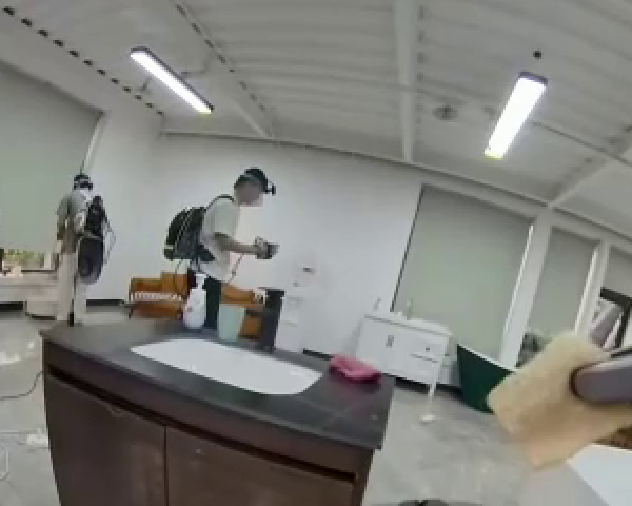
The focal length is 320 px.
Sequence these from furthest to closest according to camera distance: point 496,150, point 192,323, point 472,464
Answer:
point 496,150, point 472,464, point 192,323

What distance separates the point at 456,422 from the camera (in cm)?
236.8

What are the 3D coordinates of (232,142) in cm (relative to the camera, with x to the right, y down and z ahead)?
(-123.7, -163.0, 492.3)

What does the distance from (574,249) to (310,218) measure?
11.760 feet

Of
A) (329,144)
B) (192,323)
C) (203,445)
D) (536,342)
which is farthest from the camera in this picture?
(329,144)

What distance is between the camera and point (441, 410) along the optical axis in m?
2.643

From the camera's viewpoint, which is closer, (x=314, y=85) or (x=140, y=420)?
(x=140, y=420)

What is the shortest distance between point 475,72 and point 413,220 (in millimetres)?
2040

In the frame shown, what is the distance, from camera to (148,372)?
0.583 metres

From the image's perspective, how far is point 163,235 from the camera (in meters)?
4.919

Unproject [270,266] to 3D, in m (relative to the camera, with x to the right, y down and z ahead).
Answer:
(-0.605, 0.173, 4.409)

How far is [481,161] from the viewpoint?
3659 millimetres

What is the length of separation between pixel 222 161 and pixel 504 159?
149.44 inches

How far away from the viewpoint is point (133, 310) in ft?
14.575

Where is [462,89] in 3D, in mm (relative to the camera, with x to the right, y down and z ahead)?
(1157, -1492, 2565)

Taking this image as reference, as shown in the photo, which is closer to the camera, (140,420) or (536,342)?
(140,420)

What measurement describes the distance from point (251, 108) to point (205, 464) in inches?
165.56

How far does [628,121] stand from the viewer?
5.891ft

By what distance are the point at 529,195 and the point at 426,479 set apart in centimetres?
361.0

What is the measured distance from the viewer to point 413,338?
129.88 inches

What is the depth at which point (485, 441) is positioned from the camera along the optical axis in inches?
78.23

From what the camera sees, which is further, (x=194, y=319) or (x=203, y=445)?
(x=194, y=319)

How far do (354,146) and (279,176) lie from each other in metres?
1.099
